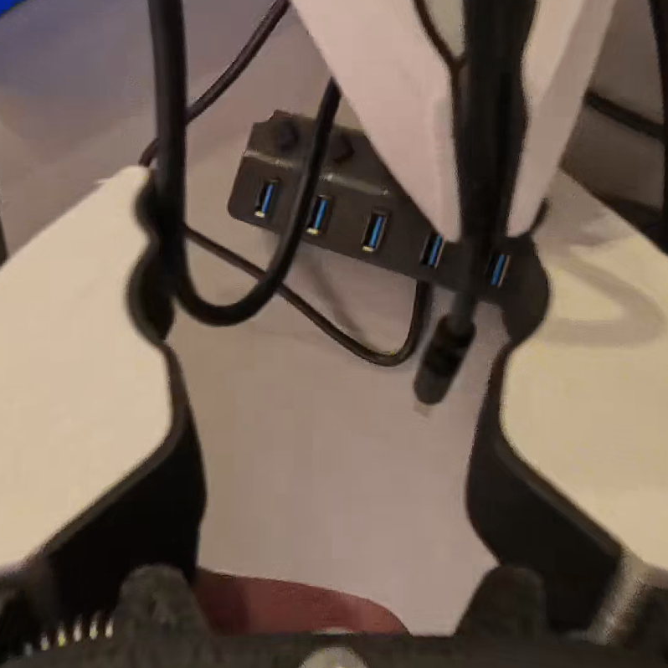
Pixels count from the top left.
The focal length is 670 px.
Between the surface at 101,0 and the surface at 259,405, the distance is 210mm.
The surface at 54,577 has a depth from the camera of 66mm.
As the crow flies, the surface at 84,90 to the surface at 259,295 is 204mm.
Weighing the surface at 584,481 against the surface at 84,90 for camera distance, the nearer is the surface at 584,481.
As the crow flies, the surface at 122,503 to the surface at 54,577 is 8mm.
